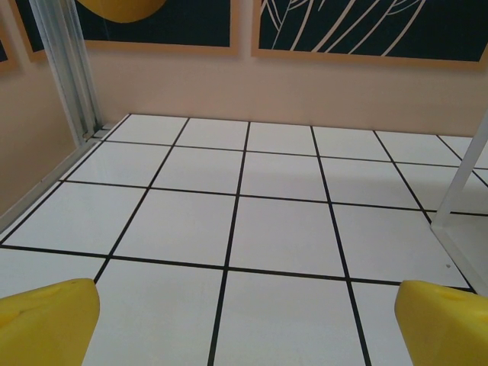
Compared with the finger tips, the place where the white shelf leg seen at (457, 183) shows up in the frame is higher.
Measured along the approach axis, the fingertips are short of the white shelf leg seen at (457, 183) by 17.2 cm.
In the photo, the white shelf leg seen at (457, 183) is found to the right of the gripper.
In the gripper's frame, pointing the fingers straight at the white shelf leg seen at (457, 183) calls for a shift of 19.0 cm right and 4.5 cm down.
